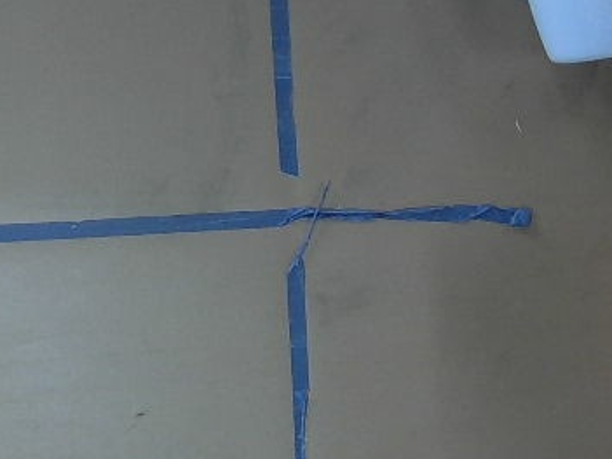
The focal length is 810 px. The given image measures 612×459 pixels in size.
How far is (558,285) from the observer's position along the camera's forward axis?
1.495 ft

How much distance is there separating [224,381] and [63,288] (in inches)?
4.05

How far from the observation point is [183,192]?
0.450 m

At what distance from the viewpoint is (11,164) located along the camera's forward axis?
17.65 inches

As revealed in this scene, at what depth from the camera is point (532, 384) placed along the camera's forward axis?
46.2cm

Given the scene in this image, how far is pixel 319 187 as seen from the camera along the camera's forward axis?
450 millimetres

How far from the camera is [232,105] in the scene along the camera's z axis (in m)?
0.445

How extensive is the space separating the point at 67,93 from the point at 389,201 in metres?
0.184

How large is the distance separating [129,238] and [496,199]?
20.5 centimetres

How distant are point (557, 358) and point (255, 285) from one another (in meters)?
0.179

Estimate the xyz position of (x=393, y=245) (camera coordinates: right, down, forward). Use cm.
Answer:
(4.9, 0.9, 45.3)

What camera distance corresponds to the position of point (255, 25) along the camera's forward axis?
17.32 inches

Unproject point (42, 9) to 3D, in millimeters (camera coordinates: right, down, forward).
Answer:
(-139, -116, 439)

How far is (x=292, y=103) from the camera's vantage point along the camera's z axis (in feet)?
1.458

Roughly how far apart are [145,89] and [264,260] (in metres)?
0.112

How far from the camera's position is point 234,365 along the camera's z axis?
46.1cm

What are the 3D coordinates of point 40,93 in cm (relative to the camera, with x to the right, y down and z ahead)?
(-14.2, -7.3, 44.4)

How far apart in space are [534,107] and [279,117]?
0.141 meters
